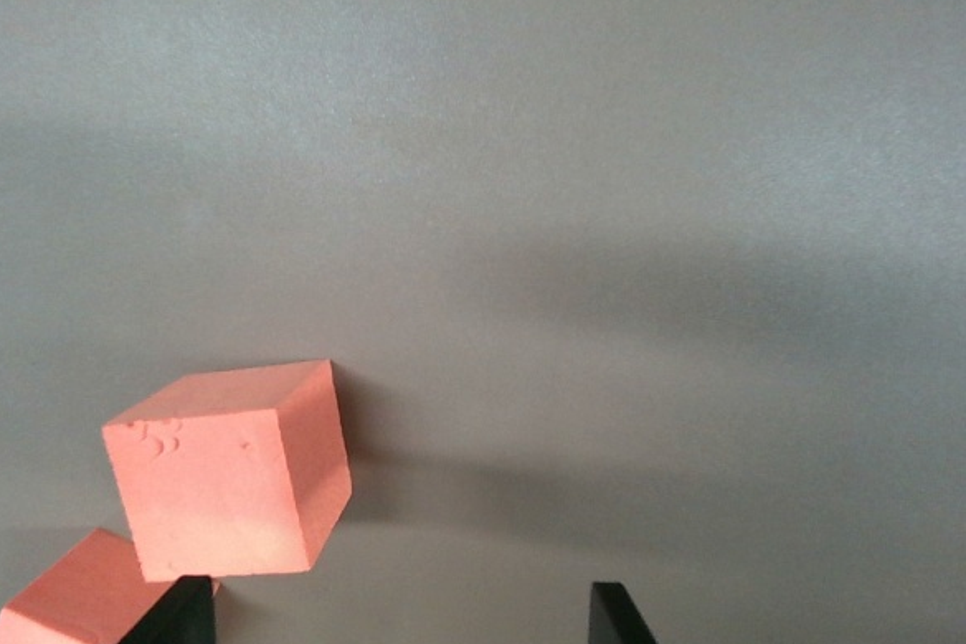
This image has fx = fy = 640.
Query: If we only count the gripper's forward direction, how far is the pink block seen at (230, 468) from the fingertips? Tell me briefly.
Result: The approach-axis offset between the TCP and the pink block seen at (230, 468) is 0.05 m.
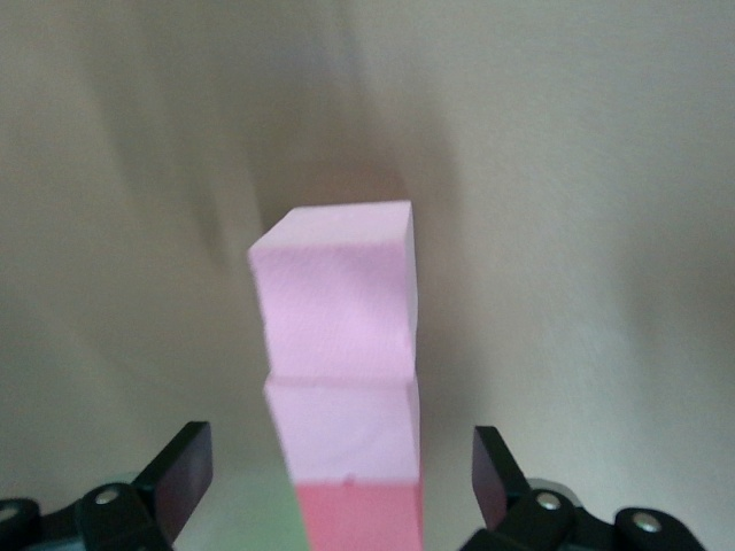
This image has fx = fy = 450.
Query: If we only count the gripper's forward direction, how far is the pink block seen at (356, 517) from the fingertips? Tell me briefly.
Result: The approach-axis offset between the TCP and the pink block seen at (356, 517) is 0.05 m.
